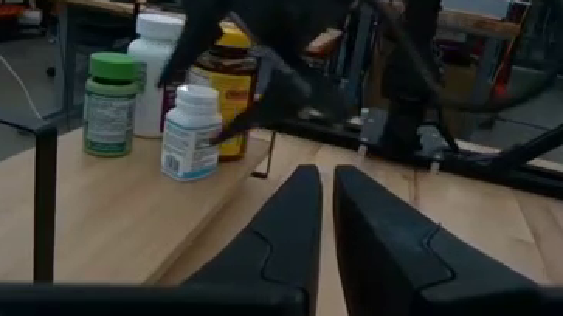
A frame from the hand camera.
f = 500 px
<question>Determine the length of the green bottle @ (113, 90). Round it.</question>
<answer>4in</answer>
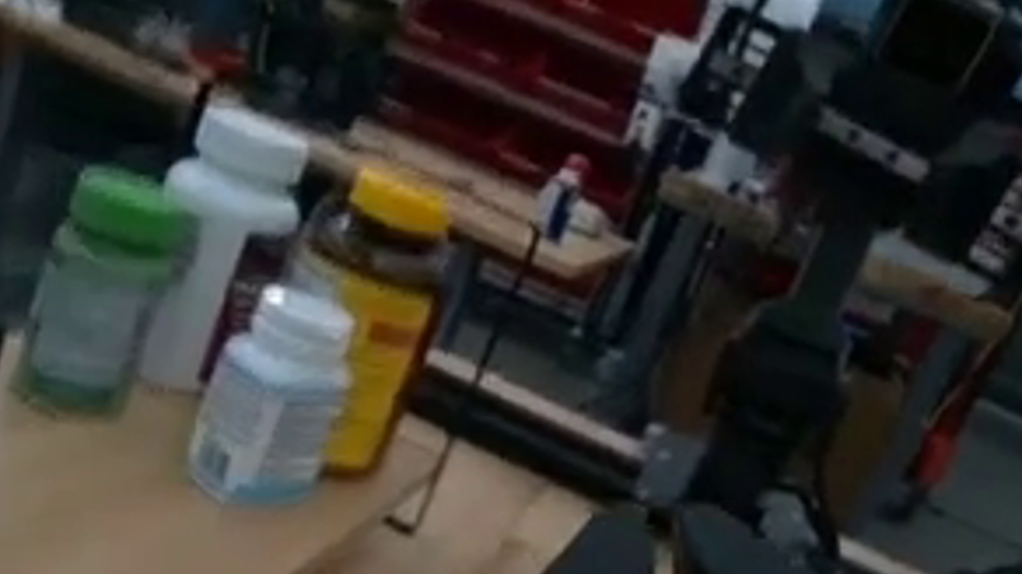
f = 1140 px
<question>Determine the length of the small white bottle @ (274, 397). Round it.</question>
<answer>3in</answer>
